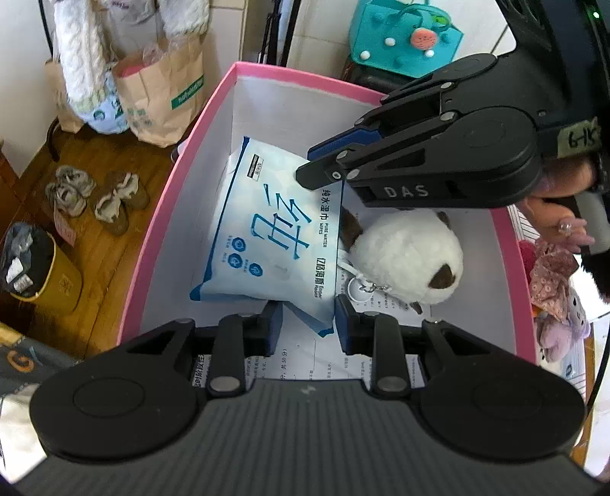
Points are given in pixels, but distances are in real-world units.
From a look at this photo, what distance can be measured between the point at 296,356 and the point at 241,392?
5.62 inches

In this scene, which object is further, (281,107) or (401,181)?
(281,107)

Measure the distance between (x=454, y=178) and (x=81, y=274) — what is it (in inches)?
41.77

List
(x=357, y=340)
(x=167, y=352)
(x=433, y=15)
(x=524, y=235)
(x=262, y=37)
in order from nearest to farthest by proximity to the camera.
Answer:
(x=167, y=352) → (x=357, y=340) → (x=524, y=235) → (x=433, y=15) → (x=262, y=37)

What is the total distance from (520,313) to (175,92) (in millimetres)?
963

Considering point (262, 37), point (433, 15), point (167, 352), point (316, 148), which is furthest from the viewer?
point (262, 37)

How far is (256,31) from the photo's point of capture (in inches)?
35.44

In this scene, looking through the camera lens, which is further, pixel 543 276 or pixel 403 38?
pixel 403 38

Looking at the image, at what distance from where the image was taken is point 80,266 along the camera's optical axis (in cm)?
75.0

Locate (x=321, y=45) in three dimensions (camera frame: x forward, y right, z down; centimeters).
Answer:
(78.7, 4.7, -62.3)

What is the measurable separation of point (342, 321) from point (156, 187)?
1043 mm

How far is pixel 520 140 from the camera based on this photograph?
0.233 feet

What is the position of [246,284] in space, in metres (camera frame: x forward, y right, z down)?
(0.137, -0.030, 0.024)

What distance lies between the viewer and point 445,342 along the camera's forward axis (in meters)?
0.078

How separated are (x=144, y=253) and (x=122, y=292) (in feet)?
2.845

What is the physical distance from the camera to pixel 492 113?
8.9 cm

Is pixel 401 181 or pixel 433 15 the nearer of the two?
pixel 401 181

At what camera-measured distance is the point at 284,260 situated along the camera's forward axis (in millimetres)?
155

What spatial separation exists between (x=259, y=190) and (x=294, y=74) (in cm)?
8.9

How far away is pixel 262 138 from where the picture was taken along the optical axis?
0.231 meters

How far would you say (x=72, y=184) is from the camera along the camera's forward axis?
2.633 ft

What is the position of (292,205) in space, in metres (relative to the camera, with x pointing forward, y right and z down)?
(0.175, -0.009, -0.019)

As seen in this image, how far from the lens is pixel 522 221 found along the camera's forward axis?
0.340m
